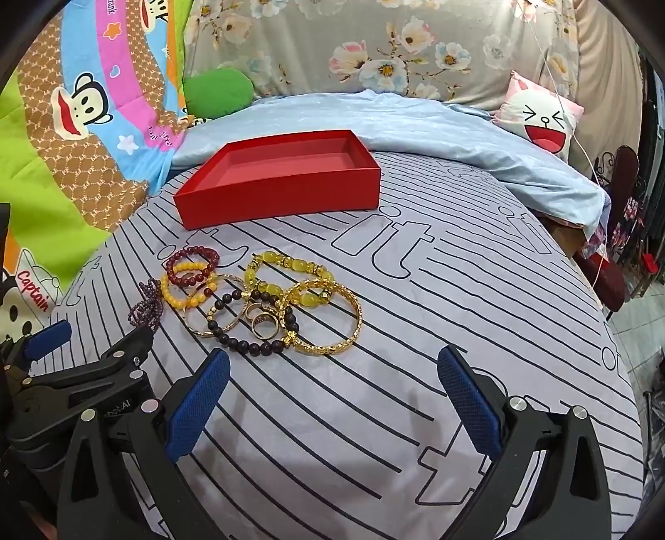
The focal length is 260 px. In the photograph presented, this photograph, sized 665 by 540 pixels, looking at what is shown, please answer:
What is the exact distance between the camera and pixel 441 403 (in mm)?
133

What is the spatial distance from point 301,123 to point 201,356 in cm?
58.2

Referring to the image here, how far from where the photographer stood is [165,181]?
1.481 ft

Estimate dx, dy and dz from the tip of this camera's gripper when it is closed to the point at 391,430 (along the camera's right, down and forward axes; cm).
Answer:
(3.1, 4.7, -0.6)

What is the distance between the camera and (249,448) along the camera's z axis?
0.382 ft

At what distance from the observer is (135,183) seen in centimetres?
38.7

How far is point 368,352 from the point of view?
16.3 cm

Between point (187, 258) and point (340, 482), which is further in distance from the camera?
point (187, 258)

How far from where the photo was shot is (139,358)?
0.348 ft

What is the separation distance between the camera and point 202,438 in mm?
117

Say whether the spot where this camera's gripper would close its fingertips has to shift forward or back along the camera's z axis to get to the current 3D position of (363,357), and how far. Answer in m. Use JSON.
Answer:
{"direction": "forward", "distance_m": 0.032}

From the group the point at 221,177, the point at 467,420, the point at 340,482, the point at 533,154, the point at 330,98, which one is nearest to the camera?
the point at 467,420

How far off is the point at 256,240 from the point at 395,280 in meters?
0.144

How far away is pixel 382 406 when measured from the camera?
136mm

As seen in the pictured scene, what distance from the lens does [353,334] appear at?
16.8 cm

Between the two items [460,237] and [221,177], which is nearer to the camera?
[460,237]

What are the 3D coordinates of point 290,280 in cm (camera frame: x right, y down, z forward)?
(-3.6, 0.1, 21.4)

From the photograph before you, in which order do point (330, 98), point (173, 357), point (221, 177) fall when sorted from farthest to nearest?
1. point (330, 98)
2. point (221, 177)
3. point (173, 357)

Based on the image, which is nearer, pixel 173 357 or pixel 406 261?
pixel 173 357

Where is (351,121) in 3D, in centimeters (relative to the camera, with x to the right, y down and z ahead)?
(4.4, -39.0, 54.8)

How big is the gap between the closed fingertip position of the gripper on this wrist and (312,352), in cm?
3.8

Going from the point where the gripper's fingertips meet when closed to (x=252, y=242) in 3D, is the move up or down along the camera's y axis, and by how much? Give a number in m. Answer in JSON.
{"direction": "up", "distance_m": 0.075}

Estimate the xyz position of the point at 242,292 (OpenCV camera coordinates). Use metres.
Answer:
(-0.071, 0.010, 0.194)

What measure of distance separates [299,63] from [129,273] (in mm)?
1148

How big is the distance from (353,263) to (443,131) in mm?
538

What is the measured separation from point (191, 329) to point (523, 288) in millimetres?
289
